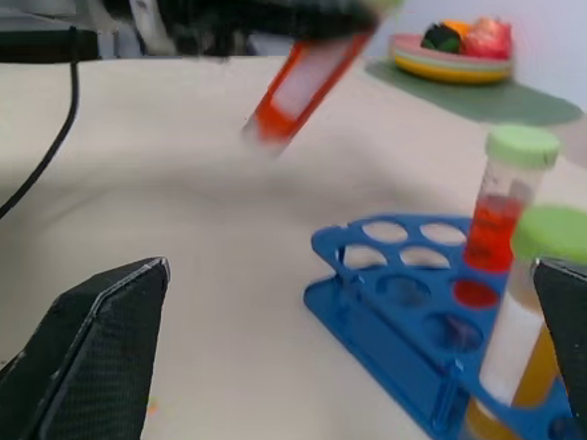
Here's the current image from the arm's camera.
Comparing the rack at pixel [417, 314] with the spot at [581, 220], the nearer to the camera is the spot at [581, 220].
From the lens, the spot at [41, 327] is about 2.7 inches away.
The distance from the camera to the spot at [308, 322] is 12.1 inches.
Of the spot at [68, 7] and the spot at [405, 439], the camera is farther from the spot at [68, 7].
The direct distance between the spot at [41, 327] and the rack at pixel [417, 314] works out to 8.0 inches.
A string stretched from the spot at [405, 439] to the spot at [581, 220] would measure 5.0 inches.
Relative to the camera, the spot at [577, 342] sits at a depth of 3.3 inches.
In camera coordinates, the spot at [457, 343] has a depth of 9.7 inches.
